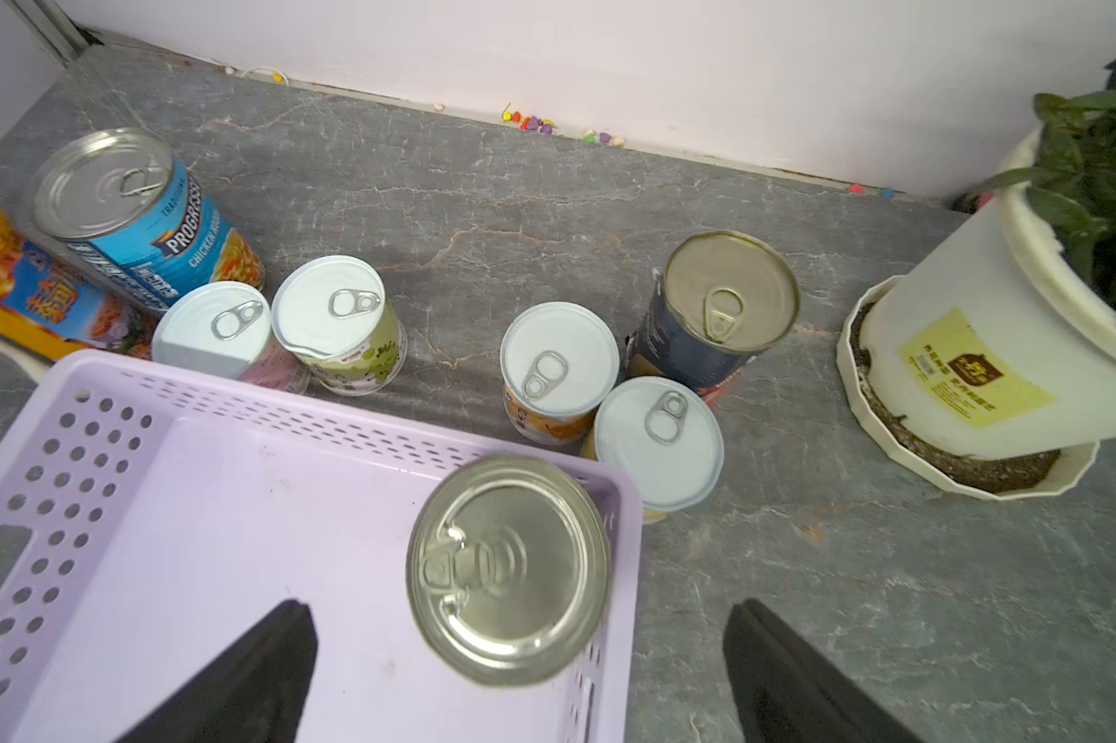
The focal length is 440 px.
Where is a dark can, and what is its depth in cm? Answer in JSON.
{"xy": [723, 310], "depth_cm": 23.7}
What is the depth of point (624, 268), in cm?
37.6
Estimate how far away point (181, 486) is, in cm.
30.3
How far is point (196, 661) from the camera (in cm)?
26.4
